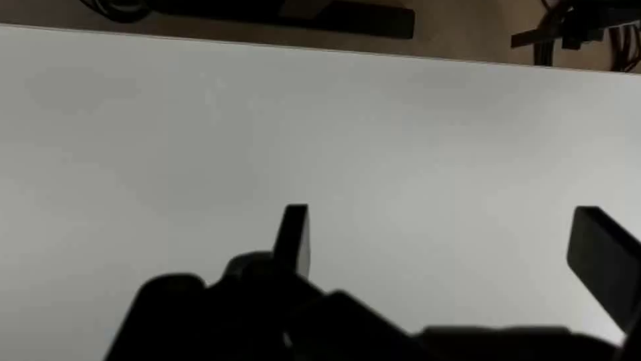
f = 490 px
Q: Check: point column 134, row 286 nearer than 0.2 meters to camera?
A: Nope.
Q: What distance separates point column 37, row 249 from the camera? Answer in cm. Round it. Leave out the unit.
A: 43
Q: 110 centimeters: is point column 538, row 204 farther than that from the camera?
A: Nope.
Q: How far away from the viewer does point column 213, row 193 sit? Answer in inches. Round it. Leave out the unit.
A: 18
